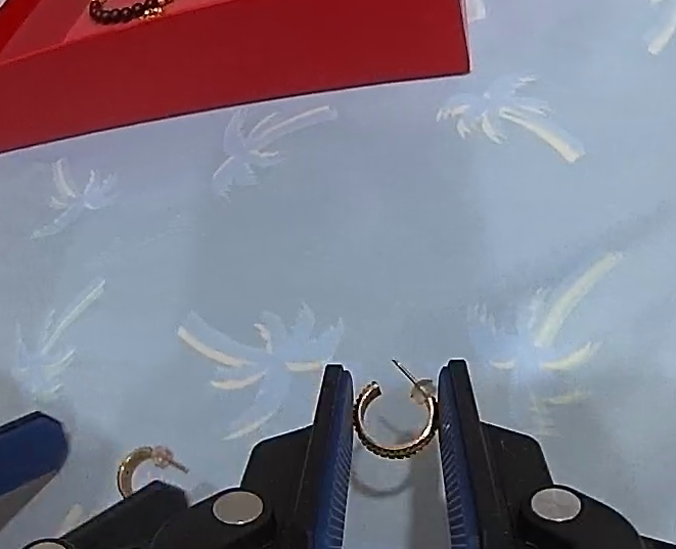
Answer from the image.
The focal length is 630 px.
Is the spot at pixel column 213, row 174 nearer the camera than the spot at pixel column 601, row 133, or is it the reverse?
the spot at pixel column 601, row 133
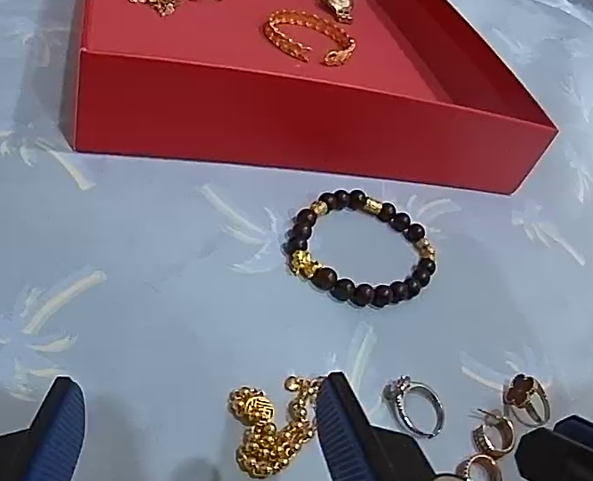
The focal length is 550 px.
Is the spot at pixel column 205, row 387 nearer the camera than the spot at pixel column 557, row 365, or is it the reverse?
the spot at pixel column 205, row 387
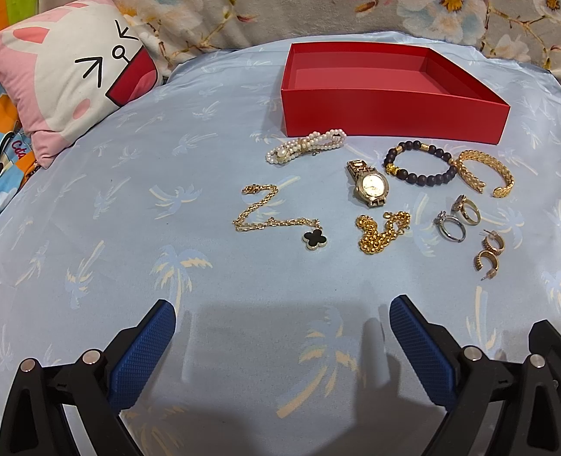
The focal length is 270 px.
Is the spot at pixel column 202, row 438 nearer the camera than the spot at pixel column 107, row 71, or is it the reverse?
the spot at pixel column 202, row 438
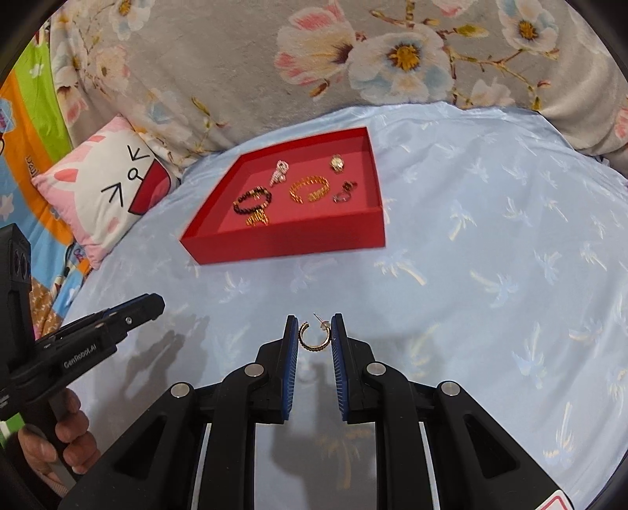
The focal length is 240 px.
Is the spot at pixel column 372, row 461 nearer the camera than the spot at pixel column 136, row 254, or is it the reverse?
the spot at pixel column 372, row 461
